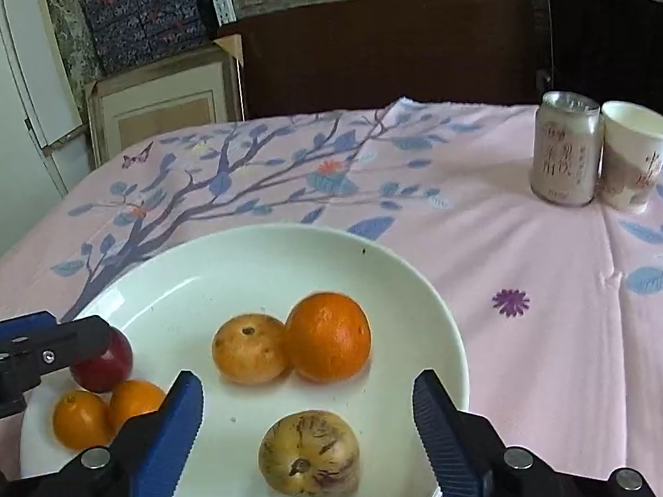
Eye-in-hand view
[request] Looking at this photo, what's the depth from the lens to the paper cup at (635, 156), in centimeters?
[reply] I'd say 24.8 cm.
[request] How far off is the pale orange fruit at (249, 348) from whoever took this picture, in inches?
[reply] Close to 8.3 in.
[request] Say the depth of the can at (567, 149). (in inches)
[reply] I'd say 11.0 in.
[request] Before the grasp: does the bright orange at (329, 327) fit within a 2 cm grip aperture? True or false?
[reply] False
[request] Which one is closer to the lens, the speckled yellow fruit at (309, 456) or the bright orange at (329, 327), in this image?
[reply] That would be the speckled yellow fruit.
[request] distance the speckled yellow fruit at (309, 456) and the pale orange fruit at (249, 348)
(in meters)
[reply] approx 0.077 m
